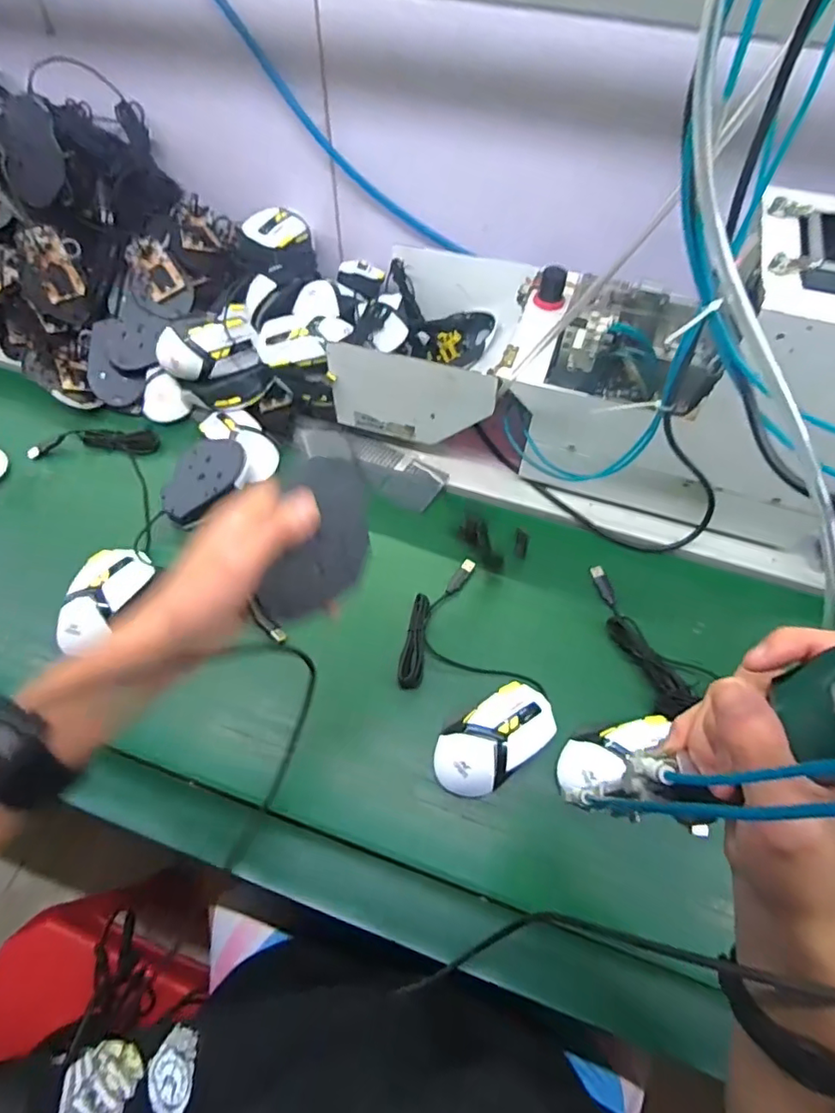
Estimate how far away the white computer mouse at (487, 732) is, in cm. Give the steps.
Endpoints: (439, 785), (544, 695)
Actual span ≈ 12.8 cm
Span in the image = √((544 - 439)² + (785 - 695)²) = 138 px
Focal length ≈ 550 px
Depth = focal length · actual span / span in the image = 550 · 12.8 / 138 = 51.0 cm
